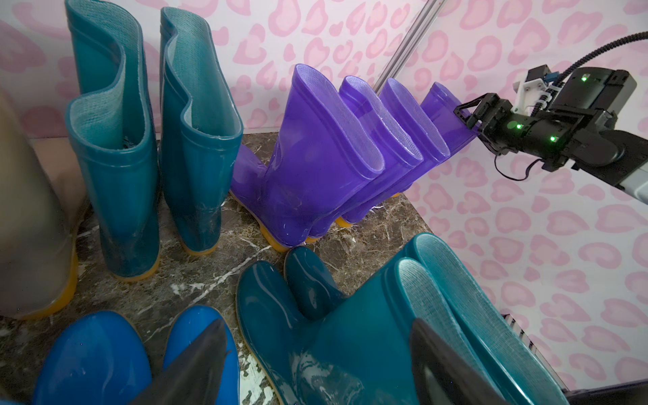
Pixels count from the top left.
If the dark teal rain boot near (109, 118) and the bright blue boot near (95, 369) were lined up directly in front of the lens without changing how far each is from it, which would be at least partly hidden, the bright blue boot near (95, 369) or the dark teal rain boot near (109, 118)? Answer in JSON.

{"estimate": "the bright blue boot"}

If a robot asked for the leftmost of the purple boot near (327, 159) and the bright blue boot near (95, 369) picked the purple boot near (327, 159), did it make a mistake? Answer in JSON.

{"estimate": "yes"}

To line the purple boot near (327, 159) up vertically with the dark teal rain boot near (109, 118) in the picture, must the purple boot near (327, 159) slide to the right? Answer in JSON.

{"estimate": "no"}

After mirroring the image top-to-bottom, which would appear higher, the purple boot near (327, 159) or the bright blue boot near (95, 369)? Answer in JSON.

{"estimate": "the bright blue boot"}

